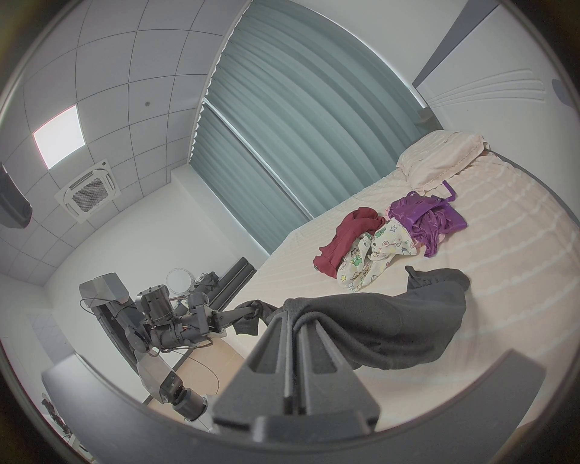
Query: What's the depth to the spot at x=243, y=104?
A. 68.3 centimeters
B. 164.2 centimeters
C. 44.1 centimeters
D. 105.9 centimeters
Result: B.
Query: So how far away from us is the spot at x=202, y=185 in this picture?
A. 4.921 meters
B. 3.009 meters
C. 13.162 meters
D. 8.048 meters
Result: B.
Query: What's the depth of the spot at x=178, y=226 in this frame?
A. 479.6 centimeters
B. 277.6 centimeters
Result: B.
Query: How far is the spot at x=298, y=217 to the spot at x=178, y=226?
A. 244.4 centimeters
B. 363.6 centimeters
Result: A.
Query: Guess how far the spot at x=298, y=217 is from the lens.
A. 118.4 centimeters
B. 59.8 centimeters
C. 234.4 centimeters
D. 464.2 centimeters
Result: C.
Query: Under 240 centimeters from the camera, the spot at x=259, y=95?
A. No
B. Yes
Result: B.
